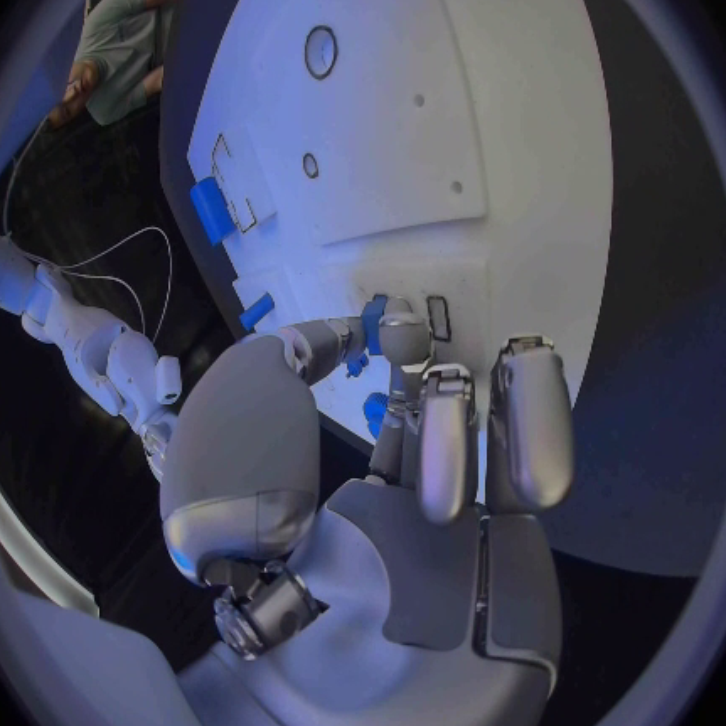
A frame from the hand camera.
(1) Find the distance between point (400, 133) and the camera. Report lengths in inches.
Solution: 3.0 inches
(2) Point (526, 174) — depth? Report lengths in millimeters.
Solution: 60 millimeters
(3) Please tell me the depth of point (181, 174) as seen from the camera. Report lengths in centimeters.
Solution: 25.3 centimeters
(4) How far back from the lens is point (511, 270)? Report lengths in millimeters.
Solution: 85 millimeters
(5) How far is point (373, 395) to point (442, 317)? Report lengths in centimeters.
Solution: 12.2 centimeters
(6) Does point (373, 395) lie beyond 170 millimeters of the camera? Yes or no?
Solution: Yes
